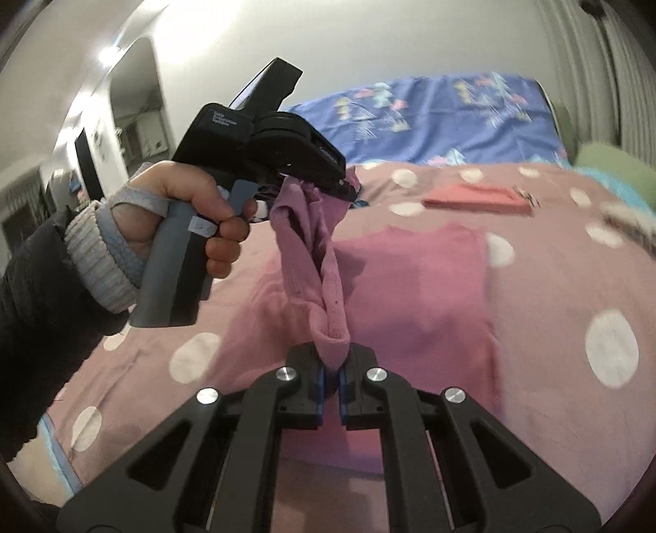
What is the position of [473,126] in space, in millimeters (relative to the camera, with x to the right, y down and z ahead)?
(624, -597, 831)

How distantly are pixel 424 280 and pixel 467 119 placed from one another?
1.028 meters

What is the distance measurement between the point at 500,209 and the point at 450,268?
0.194 meters

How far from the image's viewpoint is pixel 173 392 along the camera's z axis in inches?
7.37

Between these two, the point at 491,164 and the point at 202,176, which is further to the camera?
the point at 491,164

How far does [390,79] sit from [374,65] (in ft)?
0.384

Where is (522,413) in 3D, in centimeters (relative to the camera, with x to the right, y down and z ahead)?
(12.4, 9.6, 10.5)

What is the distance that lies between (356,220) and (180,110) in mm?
2013

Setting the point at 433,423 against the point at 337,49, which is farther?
the point at 337,49

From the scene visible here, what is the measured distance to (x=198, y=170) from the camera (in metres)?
0.128

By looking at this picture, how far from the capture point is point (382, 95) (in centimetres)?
95.0

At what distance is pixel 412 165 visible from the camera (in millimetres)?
691

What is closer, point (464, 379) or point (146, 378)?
point (464, 379)

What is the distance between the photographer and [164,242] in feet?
0.392

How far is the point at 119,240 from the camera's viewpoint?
10.8 centimetres

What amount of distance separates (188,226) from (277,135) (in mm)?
72

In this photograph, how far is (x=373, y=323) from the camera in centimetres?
19.8

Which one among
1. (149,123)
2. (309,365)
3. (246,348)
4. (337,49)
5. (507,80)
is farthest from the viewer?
(149,123)

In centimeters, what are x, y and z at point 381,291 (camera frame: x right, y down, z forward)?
(4.9, 2.3, 22.9)

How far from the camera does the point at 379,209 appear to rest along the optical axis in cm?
42.4

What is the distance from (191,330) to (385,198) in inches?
21.92

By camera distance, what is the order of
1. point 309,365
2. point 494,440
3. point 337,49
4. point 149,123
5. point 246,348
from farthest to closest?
point 149,123 → point 337,49 → point 246,348 → point 309,365 → point 494,440

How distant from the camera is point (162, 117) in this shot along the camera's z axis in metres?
2.771
